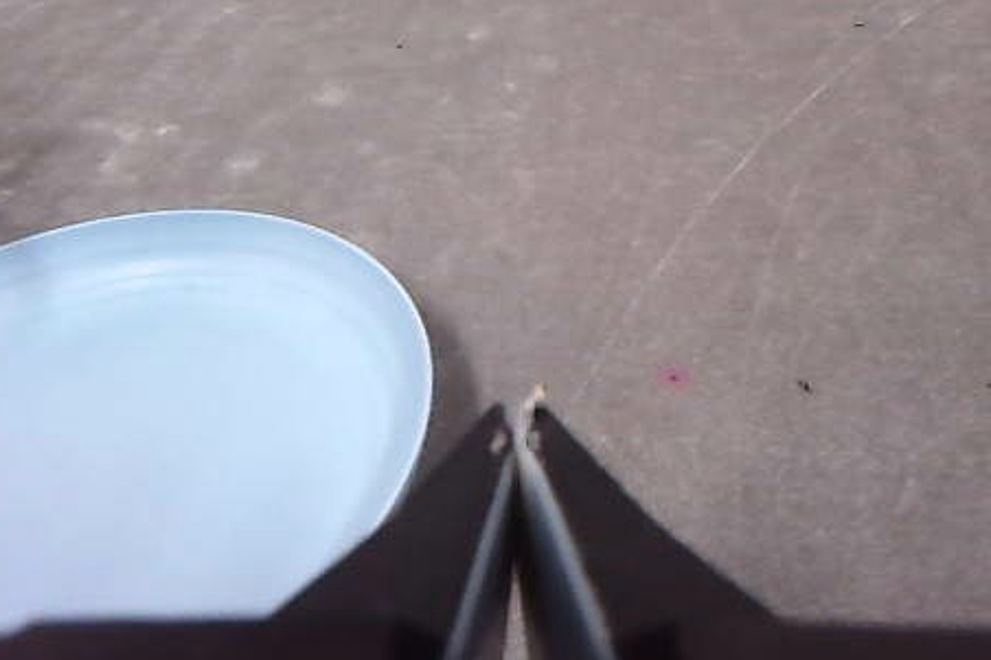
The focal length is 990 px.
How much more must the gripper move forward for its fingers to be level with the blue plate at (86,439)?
0.134 m
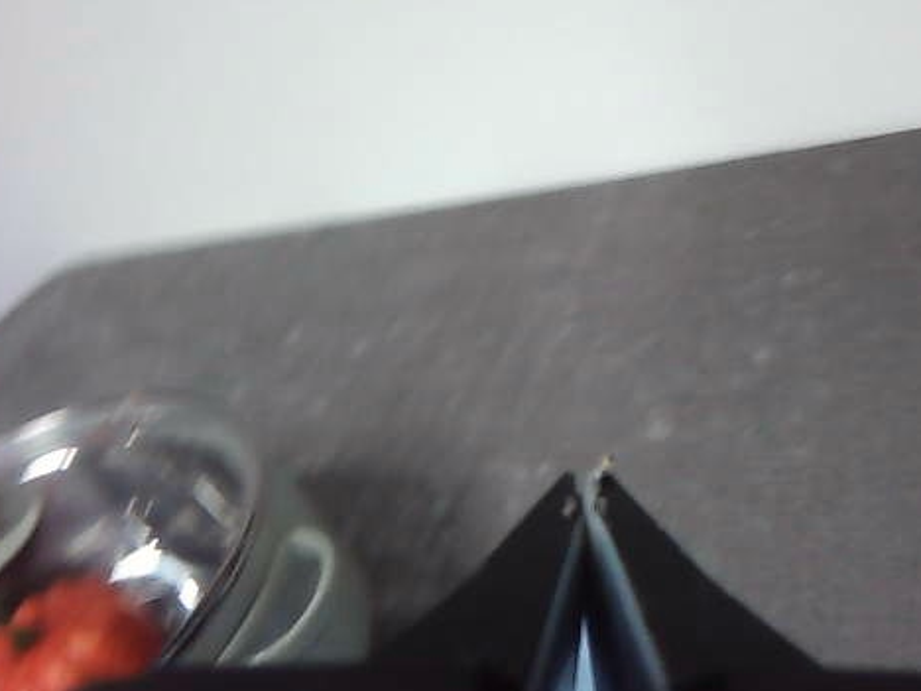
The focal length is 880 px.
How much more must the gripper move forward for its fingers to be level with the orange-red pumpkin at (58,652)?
0.198 m
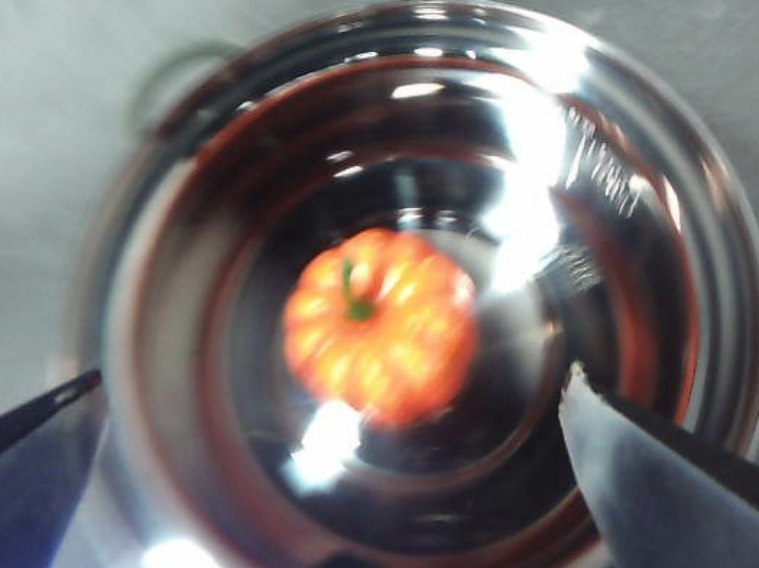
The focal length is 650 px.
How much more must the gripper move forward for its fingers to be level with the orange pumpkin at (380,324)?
0.108 m
